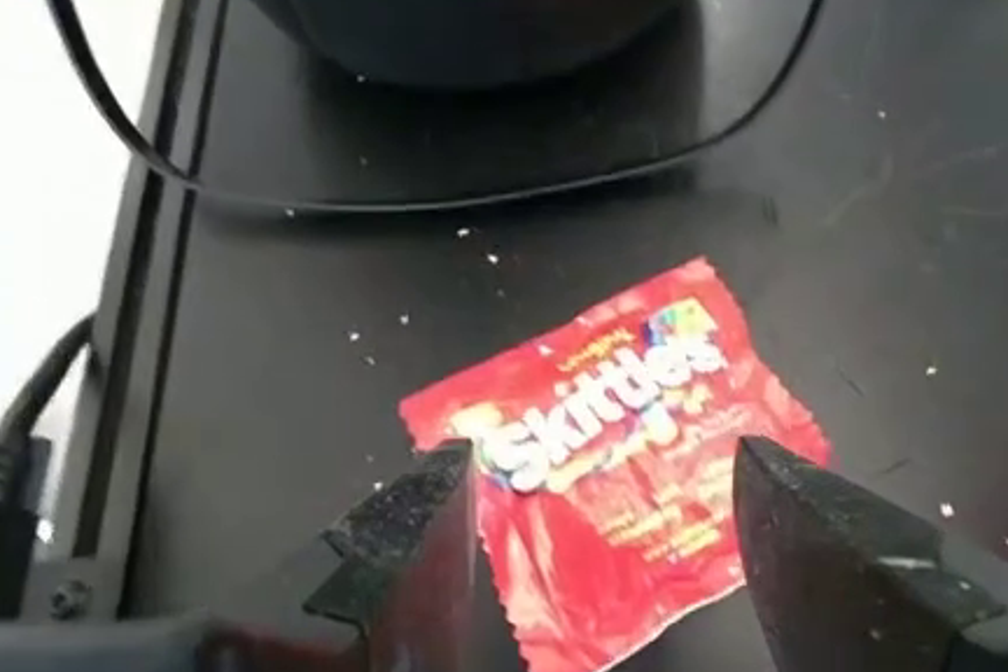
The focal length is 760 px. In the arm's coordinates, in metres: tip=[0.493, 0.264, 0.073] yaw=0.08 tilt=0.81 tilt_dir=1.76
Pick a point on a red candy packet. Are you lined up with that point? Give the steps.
Red candy packet: at (607, 458)
Spot straight below the gripper: (615, 554)
Offset right in the picture: about -0.001 m
Offset up in the picture: about 0.022 m
Picture right, in the arm's axes = (cos(yaw), sin(yaw)) = (cos(0.08), sin(0.08)) = (0.997, 0.080)
Picture up, in the arm's axes = (-sin(yaw), cos(yaw)) = (-0.080, 0.997)
Move = offset right * picture right + offset up * picture up = -0.001 * (0.997, 0.080) + 0.022 * (-0.080, 0.997) = (-0.003, 0.022) m
Target = tip + move = (0.493, 0.264) + (-0.003, 0.022) = (0.490, 0.286) m
Distance to move = sqrt((-0.003)^2 + 0.022^2) = 0.022 m
Lined up (within 0.02 m)? 0.022 >= 0.02, so no
